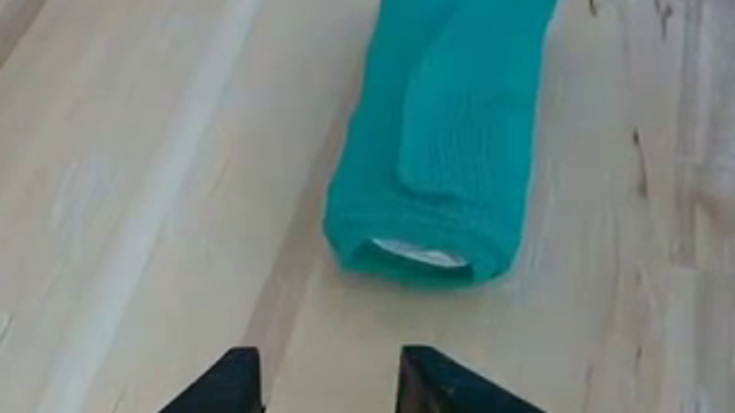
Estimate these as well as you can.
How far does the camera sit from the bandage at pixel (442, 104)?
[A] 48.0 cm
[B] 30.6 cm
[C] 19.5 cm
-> [C] 19.5 cm
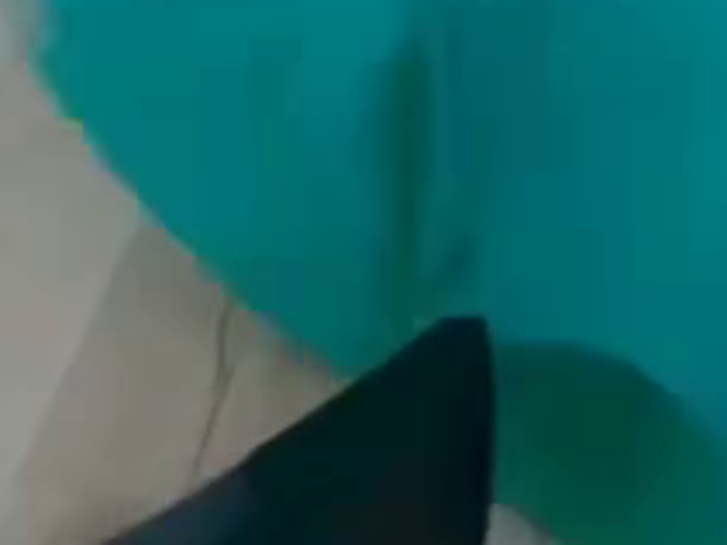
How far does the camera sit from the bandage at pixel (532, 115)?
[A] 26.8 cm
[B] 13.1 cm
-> [B] 13.1 cm
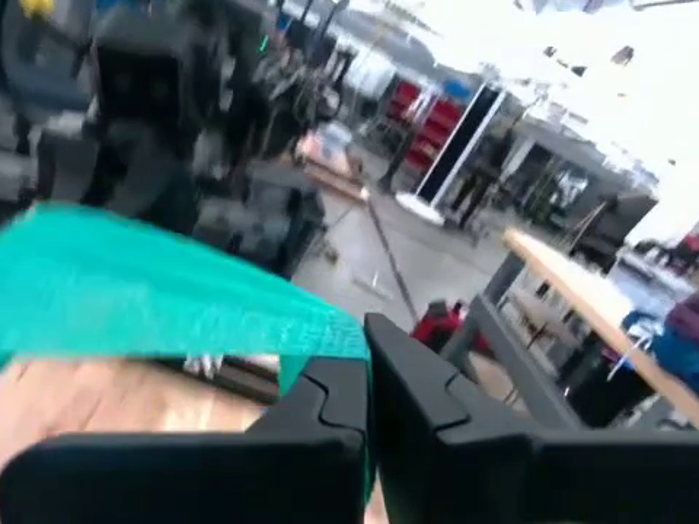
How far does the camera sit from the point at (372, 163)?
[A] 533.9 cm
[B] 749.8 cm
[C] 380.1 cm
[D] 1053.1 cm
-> [A] 533.9 cm
